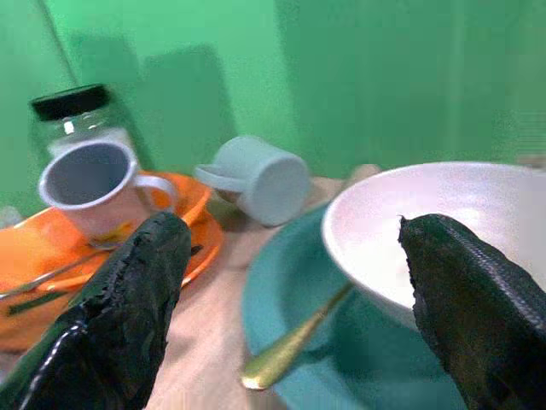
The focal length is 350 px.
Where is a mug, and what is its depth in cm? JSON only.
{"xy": [72, 177], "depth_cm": 31.5}
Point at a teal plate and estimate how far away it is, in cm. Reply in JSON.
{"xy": [363, 362], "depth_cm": 18.6}
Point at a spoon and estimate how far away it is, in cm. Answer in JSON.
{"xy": [268, 366], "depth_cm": 15.9}
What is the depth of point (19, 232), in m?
0.31
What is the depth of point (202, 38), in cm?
39.1
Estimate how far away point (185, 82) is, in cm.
43.0
